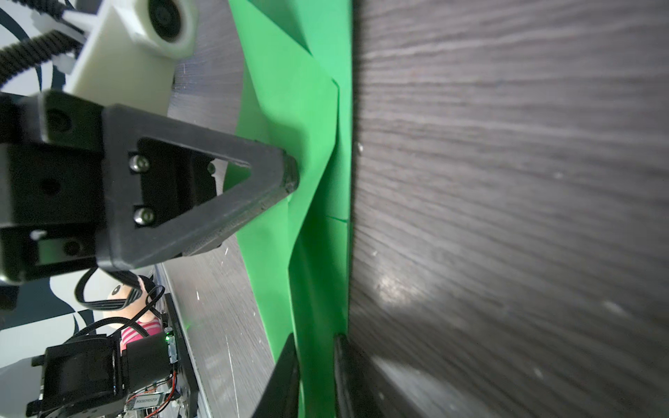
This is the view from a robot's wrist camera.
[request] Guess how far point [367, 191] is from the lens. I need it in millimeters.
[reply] Around 80 mm.
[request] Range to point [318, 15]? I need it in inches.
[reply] I'd say 3.2 in.
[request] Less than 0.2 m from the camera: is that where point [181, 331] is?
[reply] no
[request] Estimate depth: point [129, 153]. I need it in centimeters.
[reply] 9.9 cm or so.
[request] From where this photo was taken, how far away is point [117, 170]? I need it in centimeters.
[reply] Roughly 9.8 cm from the viewpoint.
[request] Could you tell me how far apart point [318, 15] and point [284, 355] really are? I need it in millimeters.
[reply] Straight line: 111 mm.
